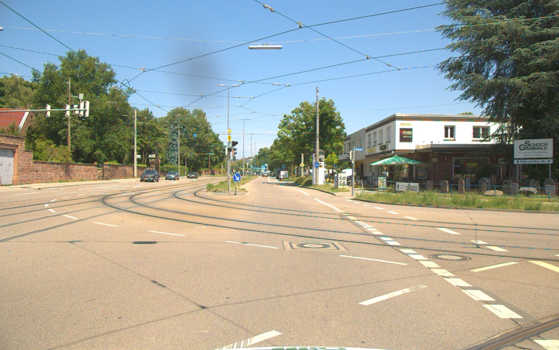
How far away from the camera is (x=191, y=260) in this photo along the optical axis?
7.58 meters

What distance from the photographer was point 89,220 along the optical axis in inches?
553

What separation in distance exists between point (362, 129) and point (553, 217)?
42793mm

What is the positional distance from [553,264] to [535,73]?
23109 millimetres

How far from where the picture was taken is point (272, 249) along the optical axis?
8917mm

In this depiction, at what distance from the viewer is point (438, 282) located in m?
6.43

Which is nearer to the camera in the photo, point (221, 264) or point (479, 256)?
point (221, 264)

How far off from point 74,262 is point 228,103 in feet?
142

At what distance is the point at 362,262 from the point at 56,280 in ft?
15.0

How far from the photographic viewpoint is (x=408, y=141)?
45538 millimetres

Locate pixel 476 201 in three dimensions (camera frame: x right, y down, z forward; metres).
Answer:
(10.07, 1.48, 24.65)

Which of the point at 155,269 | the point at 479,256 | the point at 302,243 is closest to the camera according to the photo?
the point at 155,269

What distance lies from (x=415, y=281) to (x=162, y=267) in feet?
12.1

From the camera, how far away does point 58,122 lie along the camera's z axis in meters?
75.0

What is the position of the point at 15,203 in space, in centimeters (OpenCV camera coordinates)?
(-1179, 130, 2067)

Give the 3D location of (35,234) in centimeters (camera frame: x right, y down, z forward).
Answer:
(-567, 136, 1072)

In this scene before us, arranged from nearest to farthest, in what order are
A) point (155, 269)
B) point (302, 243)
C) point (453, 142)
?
point (155, 269) < point (302, 243) < point (453, 142)

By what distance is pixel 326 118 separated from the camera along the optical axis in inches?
2308

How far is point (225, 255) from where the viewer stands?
8194mm

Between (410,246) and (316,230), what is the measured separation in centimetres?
320

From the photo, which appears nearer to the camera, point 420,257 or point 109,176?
point 420,257

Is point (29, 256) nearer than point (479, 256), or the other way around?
point (29, 256)

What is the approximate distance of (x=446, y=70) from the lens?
36.4 m
